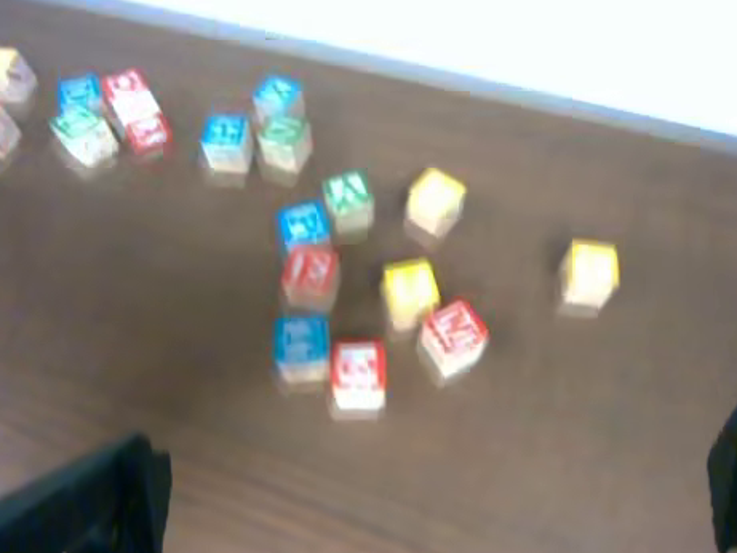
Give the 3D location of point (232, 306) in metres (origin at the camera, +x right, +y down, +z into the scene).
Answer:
(-0.093, 0.020, 0.368)

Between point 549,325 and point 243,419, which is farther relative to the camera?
point 549,325

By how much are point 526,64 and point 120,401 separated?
0.43 metres

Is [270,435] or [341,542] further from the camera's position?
[270,435]

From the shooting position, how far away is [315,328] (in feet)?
1.06

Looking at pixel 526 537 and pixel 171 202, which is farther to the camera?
pixel 171 202

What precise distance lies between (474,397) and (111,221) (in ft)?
0.98

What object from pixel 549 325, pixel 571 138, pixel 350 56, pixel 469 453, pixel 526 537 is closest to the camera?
pixel 526 537

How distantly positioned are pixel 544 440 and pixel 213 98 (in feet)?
1.32

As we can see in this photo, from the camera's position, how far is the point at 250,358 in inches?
13.62

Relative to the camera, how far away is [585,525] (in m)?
0.28

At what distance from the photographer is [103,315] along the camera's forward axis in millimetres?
366

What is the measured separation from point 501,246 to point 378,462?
182 millimetres

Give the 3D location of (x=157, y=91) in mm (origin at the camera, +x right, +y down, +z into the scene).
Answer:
(-192, -169, 490)

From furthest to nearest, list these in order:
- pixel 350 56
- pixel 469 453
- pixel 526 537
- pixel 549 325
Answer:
pixel 350 56 → pixel 549 325 → pixel 469 453 → pixel 526 537

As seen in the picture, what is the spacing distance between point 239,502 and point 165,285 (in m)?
0.16

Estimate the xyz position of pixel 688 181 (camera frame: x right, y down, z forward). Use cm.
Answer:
(27.4, -8.2, 42.0)

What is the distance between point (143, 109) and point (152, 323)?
0.18 meters

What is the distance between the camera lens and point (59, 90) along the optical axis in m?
0.45

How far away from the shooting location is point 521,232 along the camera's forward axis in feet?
1.29

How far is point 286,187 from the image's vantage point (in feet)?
1.39

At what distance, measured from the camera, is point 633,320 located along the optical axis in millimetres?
352

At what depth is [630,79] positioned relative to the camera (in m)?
0.44
